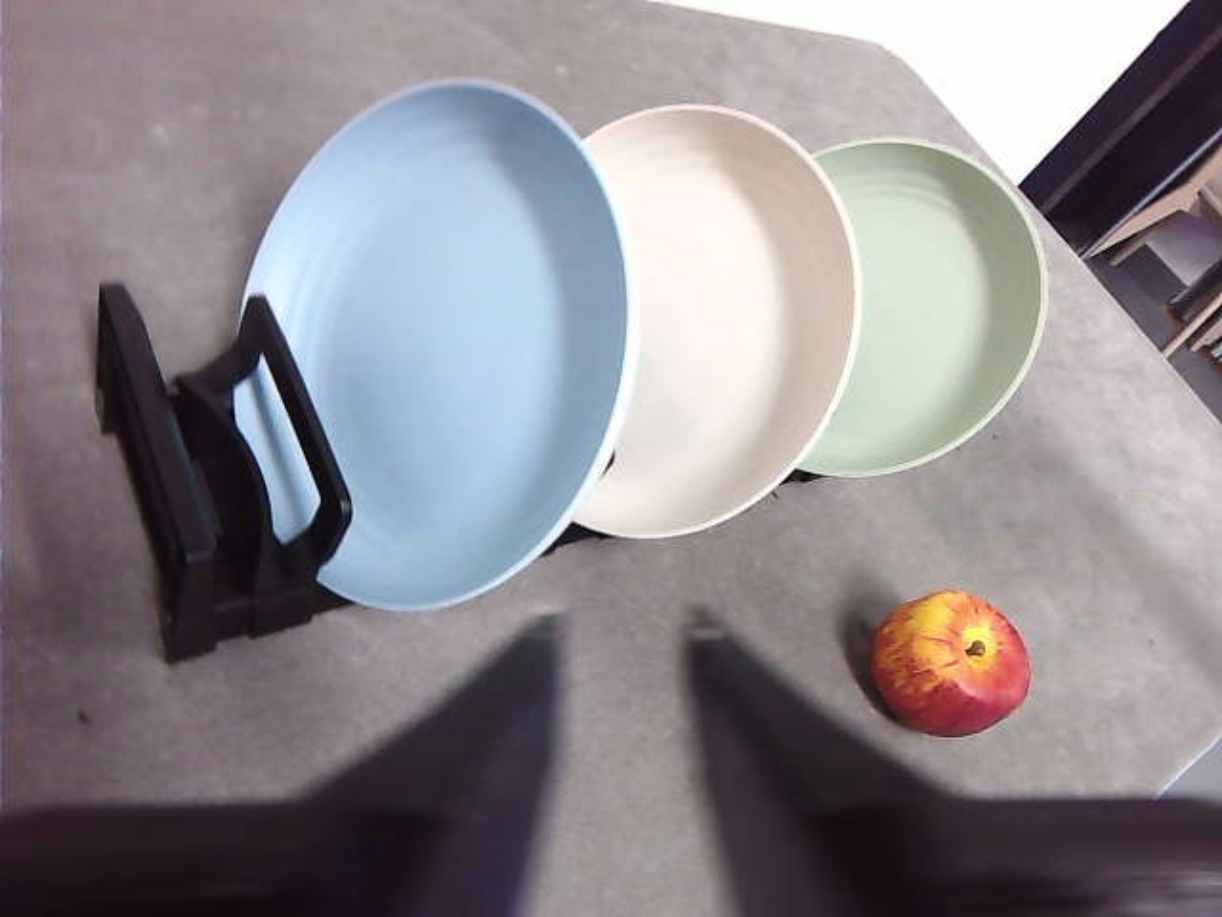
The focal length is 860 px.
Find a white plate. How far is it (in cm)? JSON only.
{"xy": [734, 316], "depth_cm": 40.2}
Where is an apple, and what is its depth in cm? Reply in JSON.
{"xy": [953, 663], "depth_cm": 43.2}
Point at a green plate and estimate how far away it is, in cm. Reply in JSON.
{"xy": [936, 300], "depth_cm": 50.4}
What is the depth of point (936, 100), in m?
1.036
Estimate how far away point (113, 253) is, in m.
0.420
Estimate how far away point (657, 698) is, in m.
0.407
